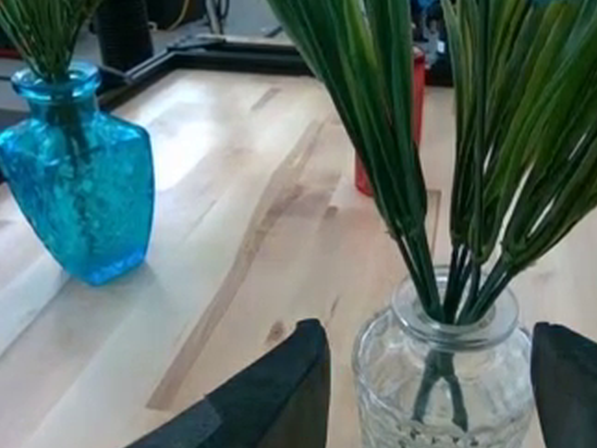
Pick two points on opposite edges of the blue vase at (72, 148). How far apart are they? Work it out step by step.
Physical span ≈ 12.7 cm
Opposite edges: (35, 74), (132, 268)
Span in the image = sqrt((132 - 35)^2 + (268 - 74)^2) = 217 px
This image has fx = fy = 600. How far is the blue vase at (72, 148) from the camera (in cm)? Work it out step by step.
Distance from the camera = focal length * physical span / span in the image = 600 * 12.7 / 217 = 35.1 cm
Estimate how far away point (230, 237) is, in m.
0.43
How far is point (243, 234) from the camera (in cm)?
43.5
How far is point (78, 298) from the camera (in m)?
0.37
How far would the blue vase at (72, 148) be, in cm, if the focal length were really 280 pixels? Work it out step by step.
Distance from the camera = focal length * physical span / span in the image = 280 * 12.7 / 217 = 16.4 cm
